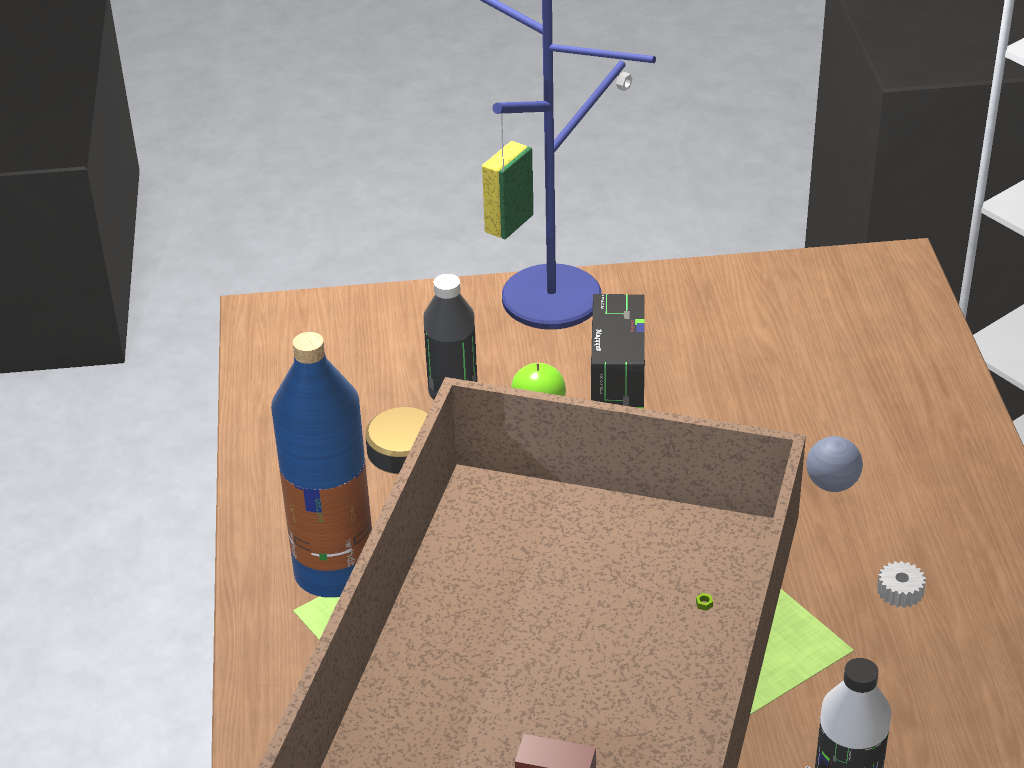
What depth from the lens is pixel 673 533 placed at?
84.31 inches

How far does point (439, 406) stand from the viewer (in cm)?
213.5

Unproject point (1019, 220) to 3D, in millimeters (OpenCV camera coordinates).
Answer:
(709, -228, 2749)

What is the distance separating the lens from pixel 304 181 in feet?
13.924

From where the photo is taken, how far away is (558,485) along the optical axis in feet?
7.236

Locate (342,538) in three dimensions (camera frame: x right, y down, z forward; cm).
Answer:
(-17.5, 15.9, 203.2)

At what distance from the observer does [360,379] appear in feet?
7.754

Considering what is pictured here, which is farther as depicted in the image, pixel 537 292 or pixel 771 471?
pixel 537 292

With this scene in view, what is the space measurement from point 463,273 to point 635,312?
1678 mm

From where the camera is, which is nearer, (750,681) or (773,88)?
(750,681)

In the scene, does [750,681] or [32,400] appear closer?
[750,681]

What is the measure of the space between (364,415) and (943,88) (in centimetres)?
118.2

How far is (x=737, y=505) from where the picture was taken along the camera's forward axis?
7.082 feet

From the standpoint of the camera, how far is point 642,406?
2.283 m

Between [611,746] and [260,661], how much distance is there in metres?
0.375

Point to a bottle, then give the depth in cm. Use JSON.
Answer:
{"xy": [449, 335], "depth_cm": 225.6}

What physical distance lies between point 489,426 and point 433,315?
157 mm

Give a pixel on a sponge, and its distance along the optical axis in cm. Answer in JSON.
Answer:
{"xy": [508, 190], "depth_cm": 228.4}

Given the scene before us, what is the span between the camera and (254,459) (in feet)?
7.404
